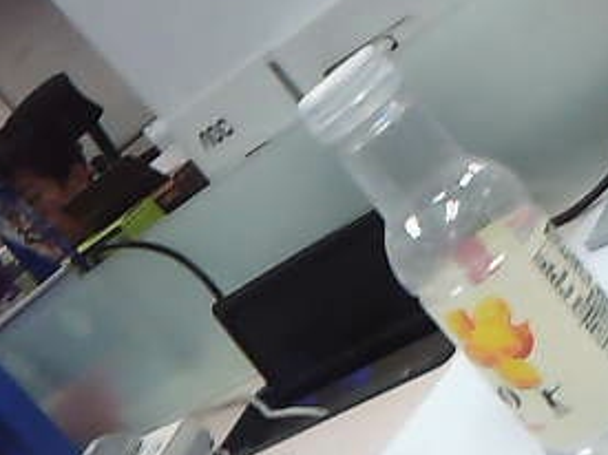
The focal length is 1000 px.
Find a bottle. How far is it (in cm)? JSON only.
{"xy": [478, 252], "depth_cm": 38.8}
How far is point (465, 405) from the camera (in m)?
0.583
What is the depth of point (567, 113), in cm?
69.6
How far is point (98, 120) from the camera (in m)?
2.306
